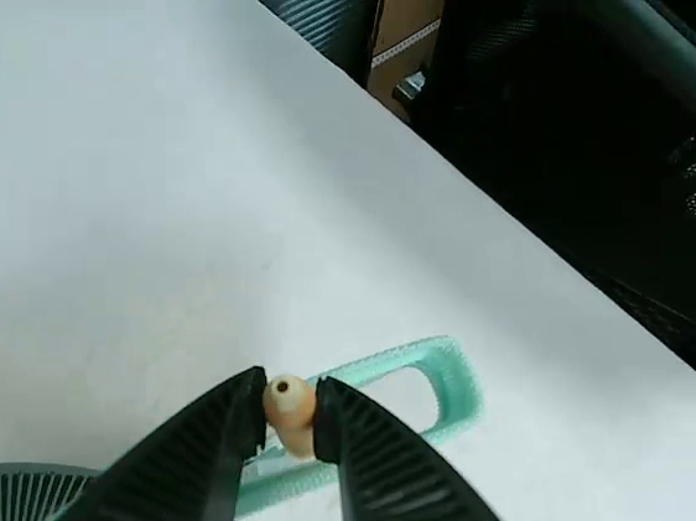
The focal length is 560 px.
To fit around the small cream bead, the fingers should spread 11 millimeters.
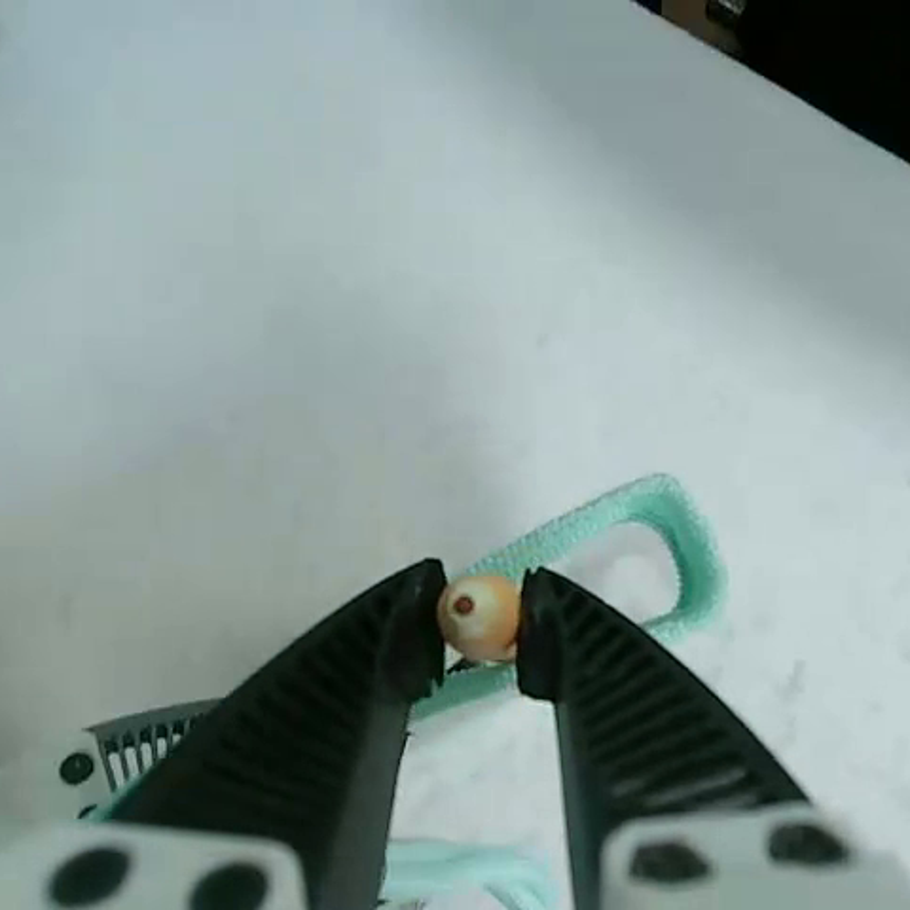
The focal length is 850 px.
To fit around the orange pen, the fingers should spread 12 millimeters.
